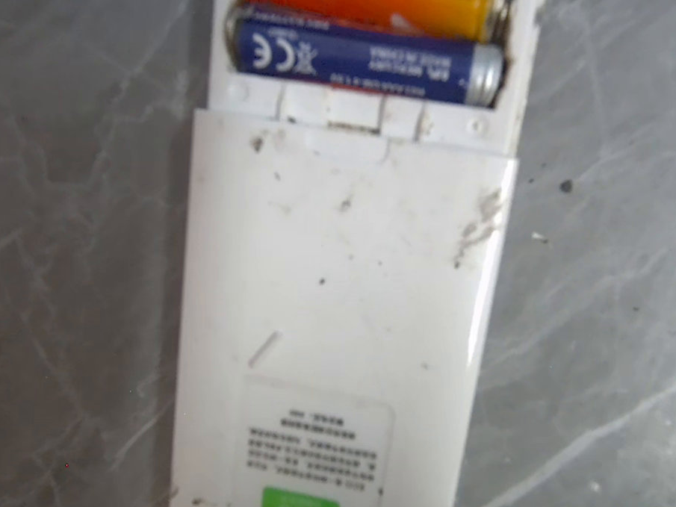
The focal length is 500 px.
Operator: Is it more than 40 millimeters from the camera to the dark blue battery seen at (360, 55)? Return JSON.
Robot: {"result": true}
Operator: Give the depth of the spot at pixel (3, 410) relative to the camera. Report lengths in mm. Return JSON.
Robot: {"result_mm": 125}
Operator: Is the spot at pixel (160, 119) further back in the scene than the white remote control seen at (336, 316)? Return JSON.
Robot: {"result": true}
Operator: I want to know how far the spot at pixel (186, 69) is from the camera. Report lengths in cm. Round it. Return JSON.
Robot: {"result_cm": 11}
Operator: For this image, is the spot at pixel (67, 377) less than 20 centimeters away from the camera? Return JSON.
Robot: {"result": true}
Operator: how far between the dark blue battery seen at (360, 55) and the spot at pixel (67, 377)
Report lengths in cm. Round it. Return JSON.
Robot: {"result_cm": 10}
